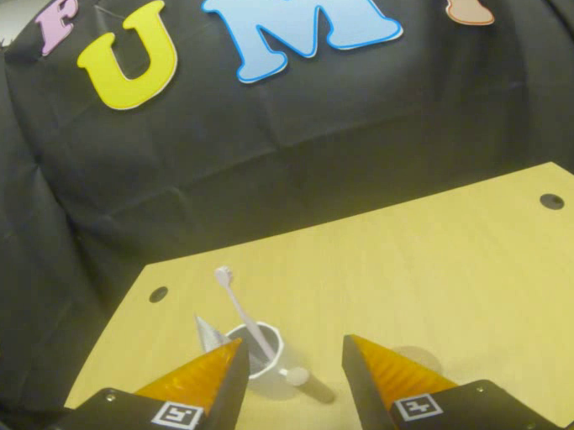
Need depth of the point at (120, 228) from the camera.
I'd say 91.5 cm.
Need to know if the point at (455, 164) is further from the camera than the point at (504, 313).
Yes
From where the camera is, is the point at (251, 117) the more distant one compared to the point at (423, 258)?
Yes
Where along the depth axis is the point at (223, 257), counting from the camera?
Somewhere near 62.7 cm.
